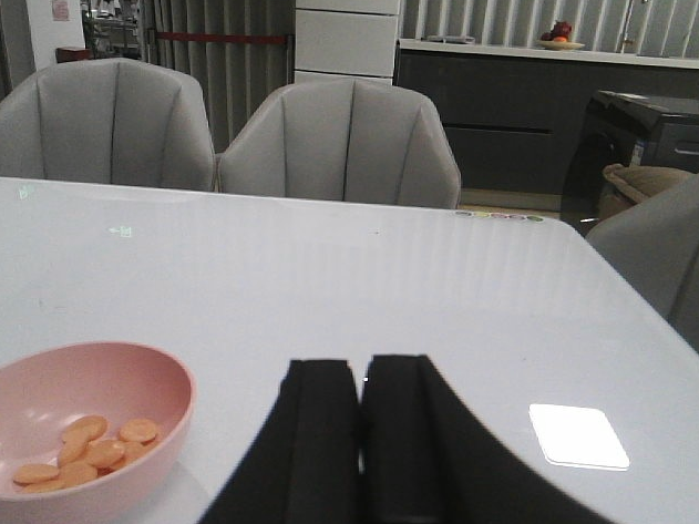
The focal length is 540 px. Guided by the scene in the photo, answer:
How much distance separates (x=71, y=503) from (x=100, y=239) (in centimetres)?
48.0

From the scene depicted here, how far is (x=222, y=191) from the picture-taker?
1070 mm

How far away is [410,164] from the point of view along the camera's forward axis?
1090 millimetres

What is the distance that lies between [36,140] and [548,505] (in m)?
1.266

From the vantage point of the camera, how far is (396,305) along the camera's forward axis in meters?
0.575

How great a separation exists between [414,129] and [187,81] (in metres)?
0.490

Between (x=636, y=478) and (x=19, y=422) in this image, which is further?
(x=636, y=478)

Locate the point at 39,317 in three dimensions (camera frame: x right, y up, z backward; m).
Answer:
(-0.287, -0.051, -0.510)

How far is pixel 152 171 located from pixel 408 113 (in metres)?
0.546

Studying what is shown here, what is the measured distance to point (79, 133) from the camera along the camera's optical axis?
1.142 meters

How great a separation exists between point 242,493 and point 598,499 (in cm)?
34.6

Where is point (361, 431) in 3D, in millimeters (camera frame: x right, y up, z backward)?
(2, -29, -95)

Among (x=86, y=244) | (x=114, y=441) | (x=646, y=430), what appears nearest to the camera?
(x=114, y=441)

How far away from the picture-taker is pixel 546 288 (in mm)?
636

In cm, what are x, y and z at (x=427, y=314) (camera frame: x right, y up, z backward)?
(8.0, -5.3, -56.2)

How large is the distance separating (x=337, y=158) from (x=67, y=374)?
860 millimetres

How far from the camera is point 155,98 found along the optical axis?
1128mm

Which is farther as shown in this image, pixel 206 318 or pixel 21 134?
pixel 21 134

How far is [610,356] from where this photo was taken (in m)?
0.511

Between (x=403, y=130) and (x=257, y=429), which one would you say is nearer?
(x=257, y=429)

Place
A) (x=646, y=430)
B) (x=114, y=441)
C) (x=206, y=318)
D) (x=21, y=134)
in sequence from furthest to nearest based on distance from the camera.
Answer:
(x=21, y=134), (x=206, y=318), (x=646, y=430), (x=114, y=441)

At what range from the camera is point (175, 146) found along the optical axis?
109.4 centimetres

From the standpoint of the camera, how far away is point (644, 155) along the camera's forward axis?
1.616 meters
